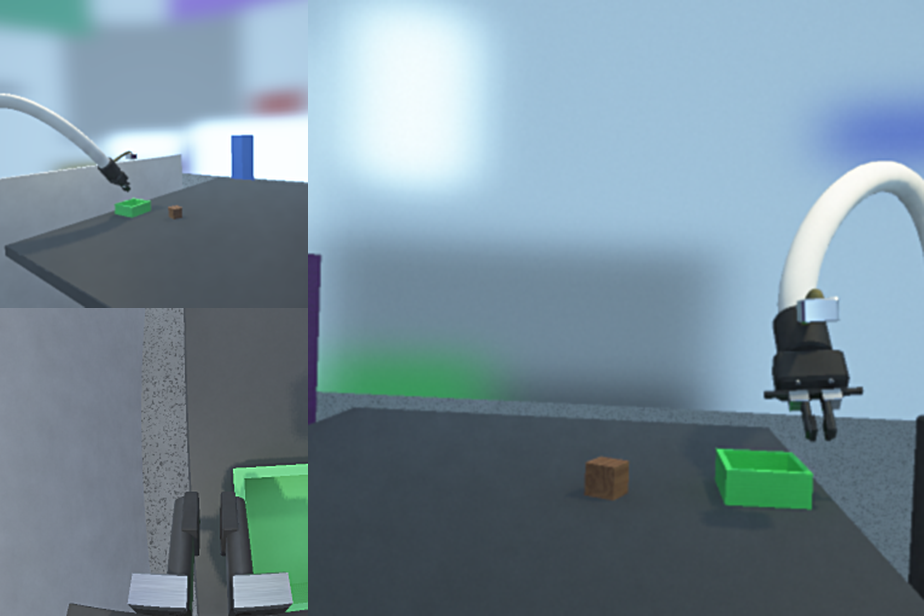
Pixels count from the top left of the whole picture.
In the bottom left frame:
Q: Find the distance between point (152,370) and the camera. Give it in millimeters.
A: 874 mm
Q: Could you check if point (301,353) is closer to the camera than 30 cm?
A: Yes
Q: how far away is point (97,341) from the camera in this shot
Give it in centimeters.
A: 57.4 cm
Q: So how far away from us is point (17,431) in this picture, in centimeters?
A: 34.9 cm
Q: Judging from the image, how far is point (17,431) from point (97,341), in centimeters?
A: 34.1 cm
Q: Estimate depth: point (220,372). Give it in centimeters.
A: 18.1 cm
